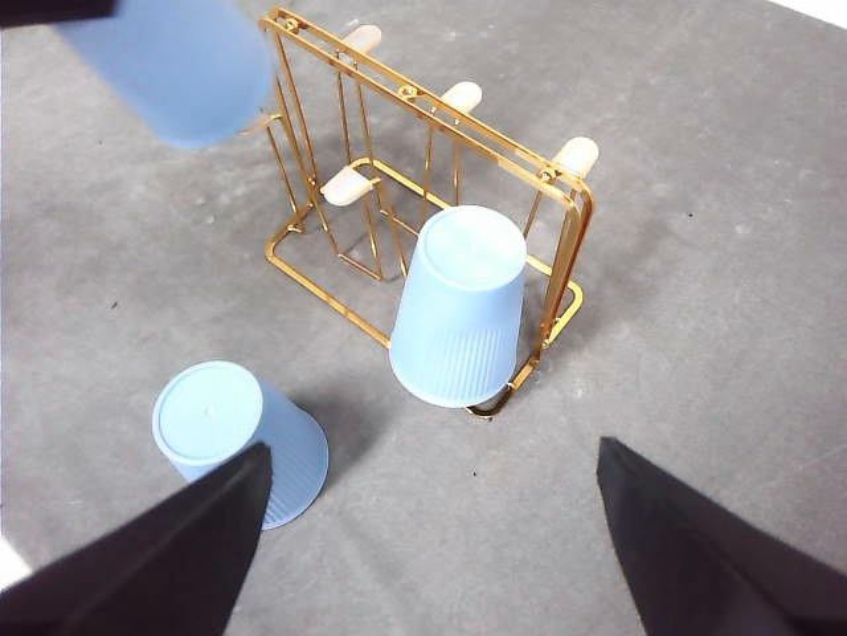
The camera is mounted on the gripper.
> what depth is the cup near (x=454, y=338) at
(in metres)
0.312 m.
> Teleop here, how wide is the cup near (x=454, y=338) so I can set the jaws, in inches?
Probably around 2.6 in.
